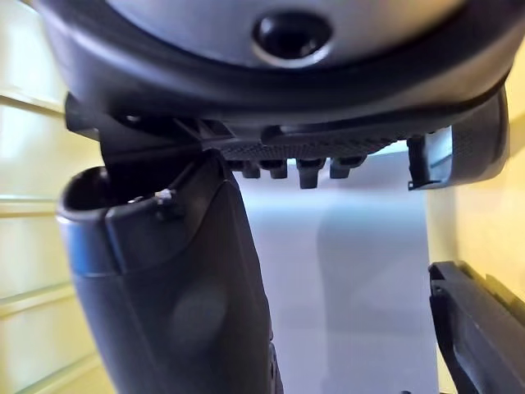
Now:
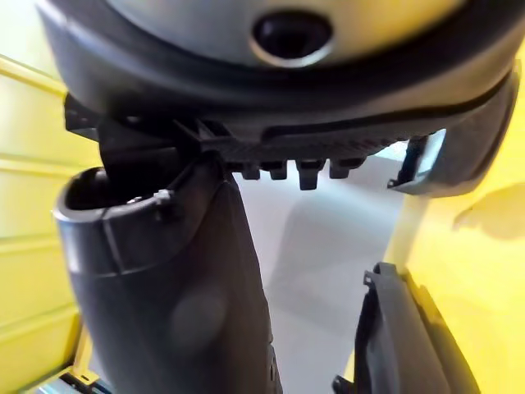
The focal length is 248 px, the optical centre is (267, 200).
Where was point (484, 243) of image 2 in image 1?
out of view
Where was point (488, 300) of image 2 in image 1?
out of view
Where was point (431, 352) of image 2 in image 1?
out of view
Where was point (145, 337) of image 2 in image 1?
on the gripper
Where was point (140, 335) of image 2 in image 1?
on the gripper
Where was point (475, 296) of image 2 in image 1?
out of view
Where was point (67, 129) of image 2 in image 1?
on the gripper
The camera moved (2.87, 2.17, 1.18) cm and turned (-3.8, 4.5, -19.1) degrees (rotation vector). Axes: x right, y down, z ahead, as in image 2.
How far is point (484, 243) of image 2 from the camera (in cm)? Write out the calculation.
Match in image 1: out of view, so can't triangulate
Depth by eye ~ 12.2 cm
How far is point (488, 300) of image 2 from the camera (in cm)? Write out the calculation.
Match in image 1: out of view, so can't triangulate
Depth by eye ~ 10.4 cm
